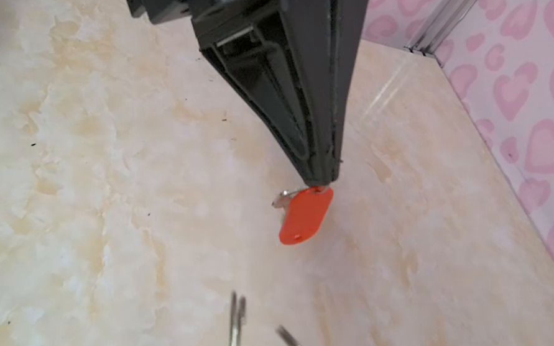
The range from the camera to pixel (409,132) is 60 centimeters.
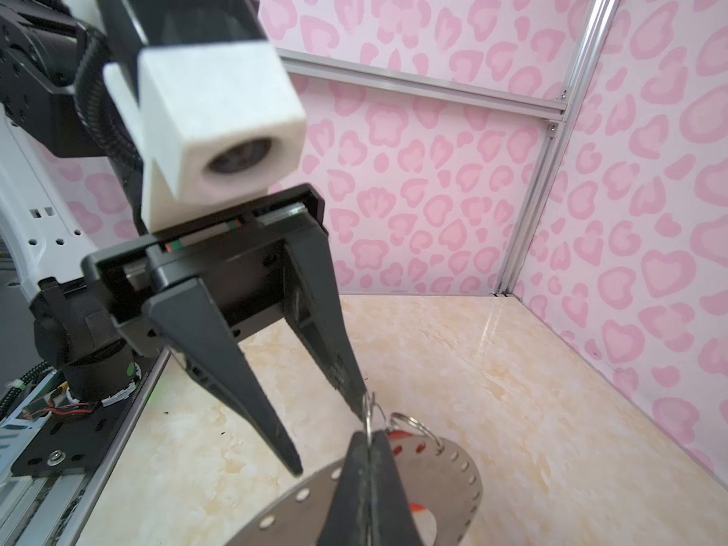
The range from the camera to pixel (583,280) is 61 centimeters.
